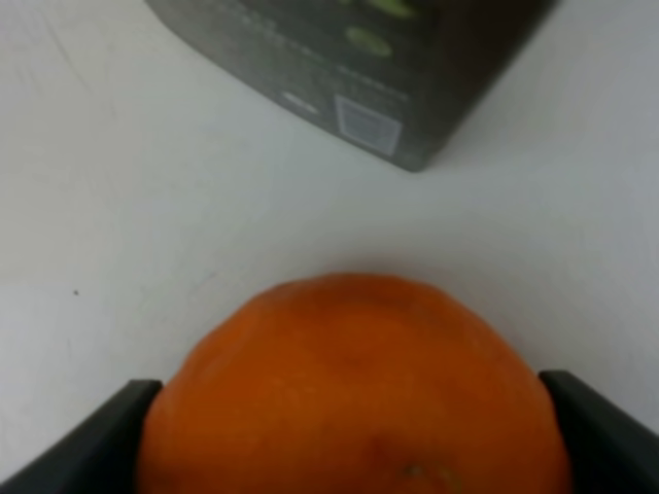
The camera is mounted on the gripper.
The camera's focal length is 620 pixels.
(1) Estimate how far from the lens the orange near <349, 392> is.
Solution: About 8.3 centimetres
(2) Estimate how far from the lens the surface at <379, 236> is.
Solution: About 14.3 centimetres
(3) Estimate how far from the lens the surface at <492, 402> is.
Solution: About 8.6 centimetres
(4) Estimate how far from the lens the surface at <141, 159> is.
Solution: About 14.5 centimetres
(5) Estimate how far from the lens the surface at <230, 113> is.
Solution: About 14.5 centimetres
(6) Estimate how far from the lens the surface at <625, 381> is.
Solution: About 14.1 centimetres
